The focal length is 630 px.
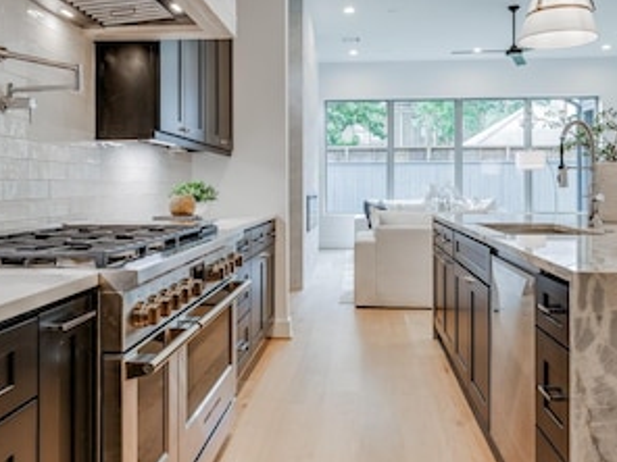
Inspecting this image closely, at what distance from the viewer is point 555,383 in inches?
68.7

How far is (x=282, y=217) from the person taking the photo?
15.1 feet

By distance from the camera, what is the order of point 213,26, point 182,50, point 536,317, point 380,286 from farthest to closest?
point 380,286 > point 182,50 > point 213,26 > point 536,317

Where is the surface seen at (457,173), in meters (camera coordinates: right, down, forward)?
(2.55, -1.00, 10.83)

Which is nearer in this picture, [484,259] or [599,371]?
[599,371]

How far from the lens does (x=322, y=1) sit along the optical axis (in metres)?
7.10

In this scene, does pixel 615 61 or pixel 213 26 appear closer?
pixel 213 26

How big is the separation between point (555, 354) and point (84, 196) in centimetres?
213

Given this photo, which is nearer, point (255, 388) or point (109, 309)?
point (109, 309)

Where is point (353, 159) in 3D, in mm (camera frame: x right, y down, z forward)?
(782, -1270, 11000)

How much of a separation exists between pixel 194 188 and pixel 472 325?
1677mm

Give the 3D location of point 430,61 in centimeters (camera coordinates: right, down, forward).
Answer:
(204, -286, 1047)

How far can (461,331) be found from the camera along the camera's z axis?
328cm

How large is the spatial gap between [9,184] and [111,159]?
3.22ft

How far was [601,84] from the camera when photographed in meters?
10.3

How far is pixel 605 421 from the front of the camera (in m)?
1.55

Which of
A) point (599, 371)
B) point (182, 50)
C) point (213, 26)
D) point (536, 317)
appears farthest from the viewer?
point (182, 50)

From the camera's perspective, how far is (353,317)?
17.6 ft

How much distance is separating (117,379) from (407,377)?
2.41 meters

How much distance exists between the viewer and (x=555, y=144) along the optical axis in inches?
416

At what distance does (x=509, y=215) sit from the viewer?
13.7ft

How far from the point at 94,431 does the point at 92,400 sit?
0.08 m

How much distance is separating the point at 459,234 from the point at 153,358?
2096 mm
